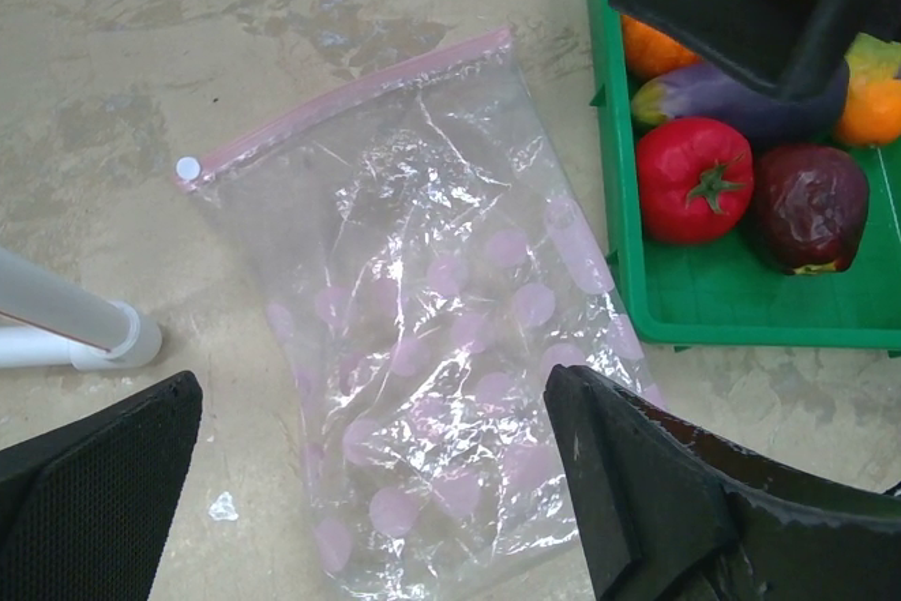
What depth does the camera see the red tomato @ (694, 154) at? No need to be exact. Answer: Approx. 356 millimetres
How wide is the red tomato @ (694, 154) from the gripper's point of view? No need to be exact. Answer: Approx. 71 millimetres
